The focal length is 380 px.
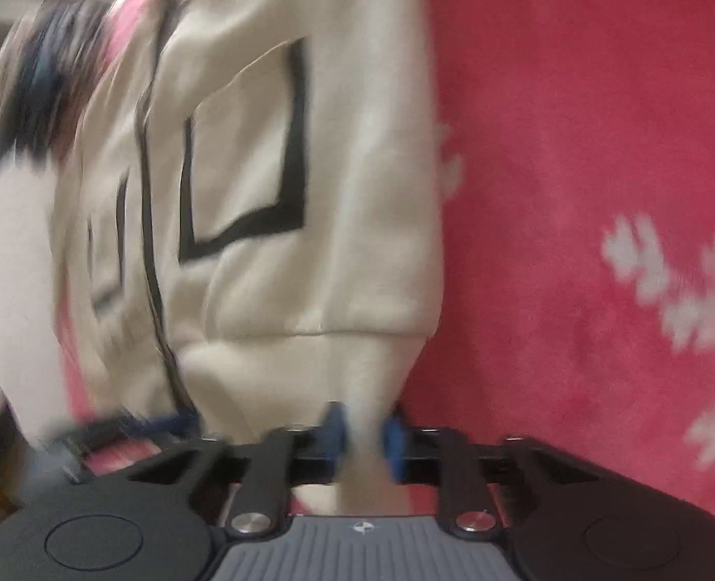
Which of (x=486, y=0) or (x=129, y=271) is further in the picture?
(x=129, y=271)

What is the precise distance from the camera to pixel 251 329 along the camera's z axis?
188mm

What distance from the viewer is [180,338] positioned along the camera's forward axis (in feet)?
0.807

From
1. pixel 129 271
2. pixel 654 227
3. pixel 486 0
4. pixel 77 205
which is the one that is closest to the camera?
pixel 654 227

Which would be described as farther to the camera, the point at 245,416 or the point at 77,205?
the point at 77,205

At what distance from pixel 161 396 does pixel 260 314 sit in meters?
0.177

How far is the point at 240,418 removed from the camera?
193 millimetres

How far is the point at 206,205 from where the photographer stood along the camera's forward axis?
0.766 ft

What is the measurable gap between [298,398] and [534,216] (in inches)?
5.34

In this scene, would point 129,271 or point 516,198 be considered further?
point 129,271

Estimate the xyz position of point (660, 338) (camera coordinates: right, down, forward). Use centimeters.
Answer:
(13.6, 1.8, 13.4)

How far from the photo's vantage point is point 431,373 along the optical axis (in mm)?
189

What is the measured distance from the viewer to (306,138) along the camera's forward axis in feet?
0.590

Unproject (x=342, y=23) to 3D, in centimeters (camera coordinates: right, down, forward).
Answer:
(-0.8, -13.9, 16.6)

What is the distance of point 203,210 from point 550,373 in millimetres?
221

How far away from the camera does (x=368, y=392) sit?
0.441 ft

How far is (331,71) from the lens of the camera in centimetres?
17.1

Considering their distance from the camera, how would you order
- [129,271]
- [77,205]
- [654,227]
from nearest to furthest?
[654,227], [129,271], [77,205]

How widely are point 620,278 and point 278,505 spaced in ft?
0.539

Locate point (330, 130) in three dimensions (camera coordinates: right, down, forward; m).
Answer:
(-0.012, -0.074, 0.168)

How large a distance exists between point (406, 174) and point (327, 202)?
0.138 ft

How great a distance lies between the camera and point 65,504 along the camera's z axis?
0.155 feet

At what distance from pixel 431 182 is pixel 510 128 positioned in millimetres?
72
